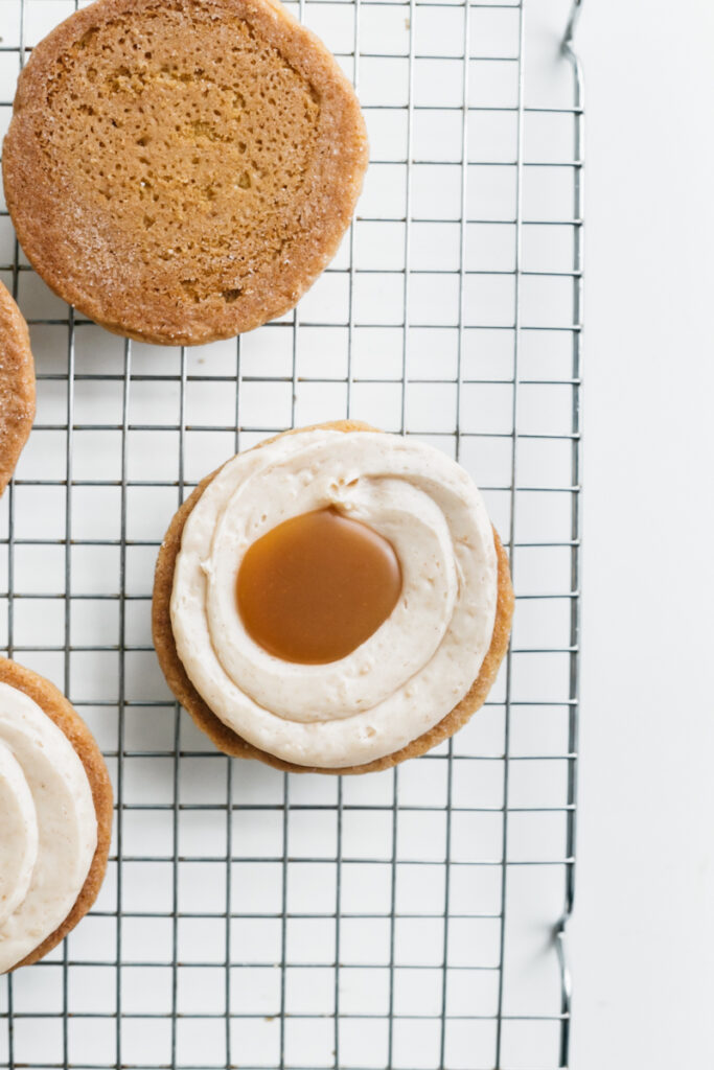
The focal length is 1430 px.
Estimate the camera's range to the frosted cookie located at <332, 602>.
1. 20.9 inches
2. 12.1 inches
2
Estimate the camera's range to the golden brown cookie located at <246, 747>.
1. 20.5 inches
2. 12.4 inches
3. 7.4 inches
2
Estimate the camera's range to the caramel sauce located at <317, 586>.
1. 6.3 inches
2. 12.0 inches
2
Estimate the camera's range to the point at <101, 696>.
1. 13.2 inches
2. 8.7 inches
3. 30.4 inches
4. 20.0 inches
1
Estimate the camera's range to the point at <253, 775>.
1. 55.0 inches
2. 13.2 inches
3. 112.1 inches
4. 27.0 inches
2
